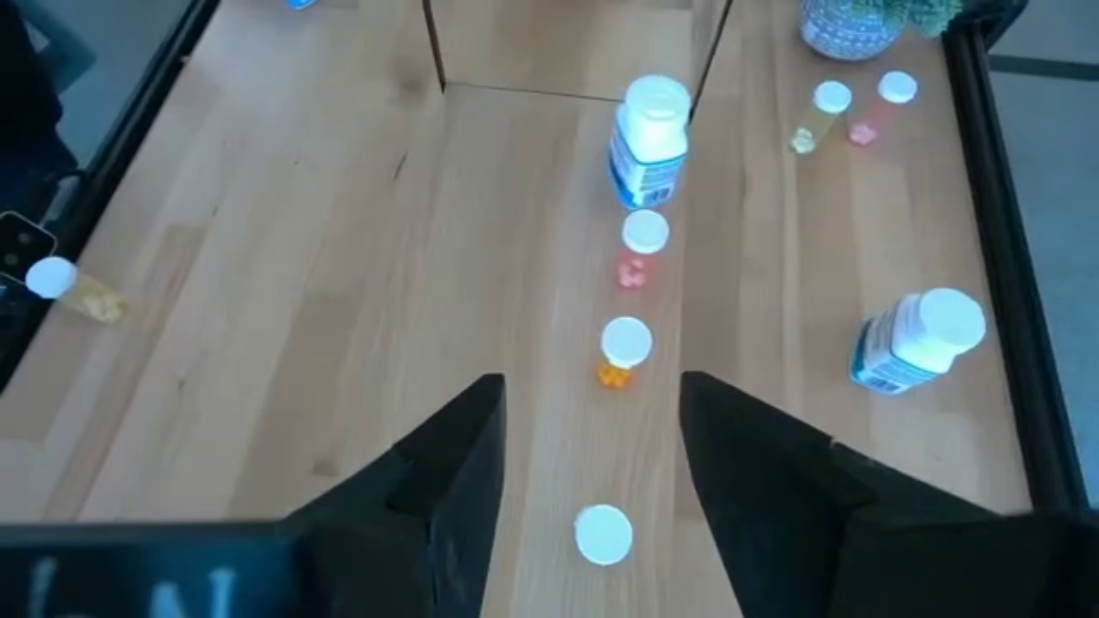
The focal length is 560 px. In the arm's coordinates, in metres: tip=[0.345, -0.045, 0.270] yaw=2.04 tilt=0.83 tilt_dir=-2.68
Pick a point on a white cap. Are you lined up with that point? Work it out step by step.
White cap: at (605, 531)
Going straight down, the gripper lands at: (562, 521)
Offset right in the image ≈ 0.019 m
Offset up in the image ≈ -0.009 m
Image right, in the arm's axes = (cos(yaw), sin(yaw)) = (cos(2.04), sin(2.04)) = (-0.452, 0.892)
Image up, in the arm's axes = (-sin(yaw), cos(yaw)) = (-0.892, -0.452)
Move = offset right * image right + offset up * image up = 0.019 * (-0.452, 0.892) + (-0.009) * (-0.892, -0.452) = (-0.001, 0.021) m
Target = tip + move = (0.345, -0.045) + (-0.001, 0.021) = (0.344, -0.024) m
Length of the move = sqrt((-0.001)^2 + 0.021^2) = 0.021 m
Lined up (within 0.02 m)? 0.021 >= 0.02, so no
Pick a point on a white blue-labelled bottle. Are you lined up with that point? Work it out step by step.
White blue-labelled bottle: at (655, 110)
Going straight down, the gripper lands at: (562, 521)
Offset right in the image ≈ 0.055 m
Offset up in the image ≈ 0.222 m
Image right, in the arm's axes = (cos(yaw), sin(yaw)) = (cos(2.04), sin(2.04)) = (-0.452, 0.892)
Image up, in the arm's axes = (-sin(yaw), cos(yaw)) = (-0.892, -0.452)
Move = offset right * image right + offset up * image up = 0.055 * (-0.452, 0.892) + 0.222 * (-0.892, -0.452) = (-0.223, -0.051) m
Target = tip + move = (0.345, -0.045) + (-0.223, -0.051) = (0.122, -0.096) m
Length of the move = sqrt((-0.223)^2 + (-0.051)^2) = 0.229 m
Lined up (within 0.02 m)? 0.229 >= 0.02, so no
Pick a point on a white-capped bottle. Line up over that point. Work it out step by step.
White-capped bottle: at (929, 328)
Going straight down, the gripper lands at: (562, 521)
Offset right in the image ≈ 0.219 m
Offset up in the image ≈ 0.103 m
Image right, in the arm's axes = (cos(yaw), sin(yaw)) = (cos(2.04), sin(2.04)) = (-0.452, 0.892)
Image up, in the arm's axes = (-sin(yaw), cos(yaw)) = (-0.892, -0.452)
Move = offset right * image right + offset up * image up = 0.219 * (-0.452, 0.892) + 0.103 * (-0.892, -0.452) = (-0.191, 0.149) m
Target = tip + move = (0.345, -0.045) + (-0.191, 0.149) = (0.154, 0.104) m
Length of the move = sqrt((-0.191)^2 + 0.149^2) = 0.242 m
Lined up to begin with (within 0.02 m)? 0.242 >= 0.02, so no
